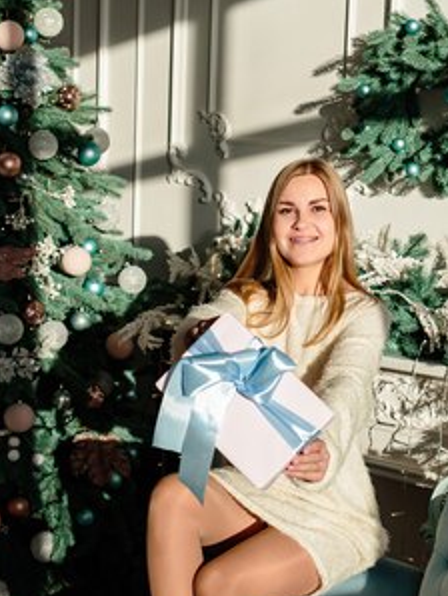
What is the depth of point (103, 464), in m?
3.684
